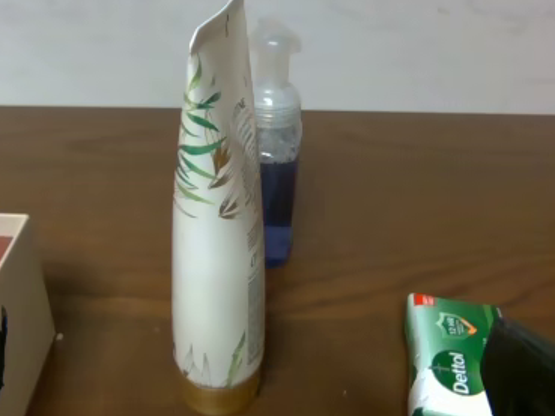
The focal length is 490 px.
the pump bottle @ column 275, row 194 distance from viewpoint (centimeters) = 33.5
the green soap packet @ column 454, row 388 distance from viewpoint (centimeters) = 25.1
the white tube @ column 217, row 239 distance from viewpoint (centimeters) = 20.6
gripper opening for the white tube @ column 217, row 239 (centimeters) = 3.8
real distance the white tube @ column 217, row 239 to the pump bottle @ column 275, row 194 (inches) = 5.3
